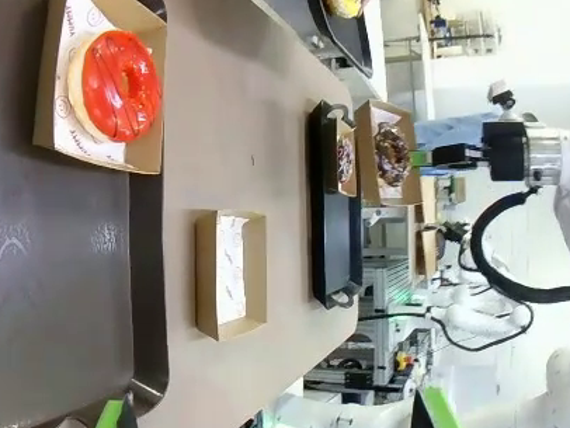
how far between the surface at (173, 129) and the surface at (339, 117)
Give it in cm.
About 51.0 centimetres.
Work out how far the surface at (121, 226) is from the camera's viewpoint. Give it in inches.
About 16.9 inches.
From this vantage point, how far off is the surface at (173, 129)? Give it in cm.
About 51.6 centimetres.
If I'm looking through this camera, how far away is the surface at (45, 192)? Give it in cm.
About 34.8 centimetres.
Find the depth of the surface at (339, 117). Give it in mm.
About 966 millimetres.
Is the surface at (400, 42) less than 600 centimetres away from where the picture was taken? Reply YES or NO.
YES.
